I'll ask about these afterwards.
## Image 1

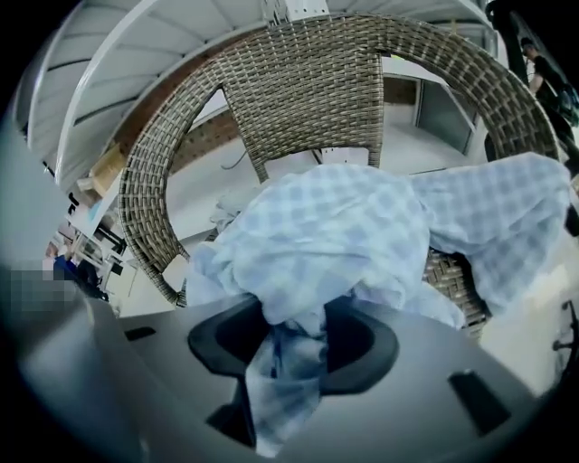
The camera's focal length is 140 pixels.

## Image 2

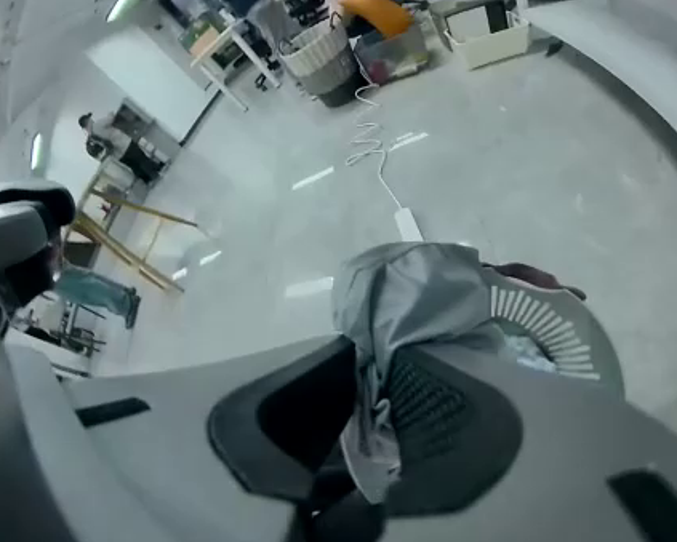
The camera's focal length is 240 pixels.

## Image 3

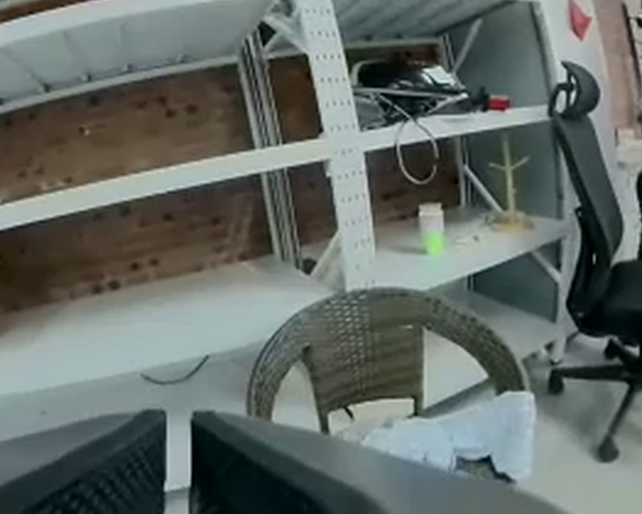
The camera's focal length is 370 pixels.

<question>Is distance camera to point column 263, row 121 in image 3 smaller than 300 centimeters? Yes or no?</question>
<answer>Yes</answer>
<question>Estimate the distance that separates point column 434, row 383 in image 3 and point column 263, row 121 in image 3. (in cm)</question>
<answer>116.6 centimeters</answer>
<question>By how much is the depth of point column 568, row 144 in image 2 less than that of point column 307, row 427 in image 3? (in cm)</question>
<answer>69.0 centimeters</answer>
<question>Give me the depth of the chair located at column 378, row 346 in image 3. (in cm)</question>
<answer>89.5 centimeters</answer>
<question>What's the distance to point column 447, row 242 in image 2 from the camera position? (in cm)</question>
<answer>61.2 centimeters</answer>
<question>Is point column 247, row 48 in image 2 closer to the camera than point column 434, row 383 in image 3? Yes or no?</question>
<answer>No</answer>
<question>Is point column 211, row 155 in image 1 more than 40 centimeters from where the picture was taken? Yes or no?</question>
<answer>Yes</answer>
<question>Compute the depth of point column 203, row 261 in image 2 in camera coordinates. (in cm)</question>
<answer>135.6 centimeters</answer>
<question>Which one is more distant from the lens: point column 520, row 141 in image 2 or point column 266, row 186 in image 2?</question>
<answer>Point column 266, row 186 in image 2</answer>
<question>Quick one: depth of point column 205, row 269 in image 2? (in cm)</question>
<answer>130.7 centimeters</answer>
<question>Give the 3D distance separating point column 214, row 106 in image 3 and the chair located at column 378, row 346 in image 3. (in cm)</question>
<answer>109.0 centimeters</answer>
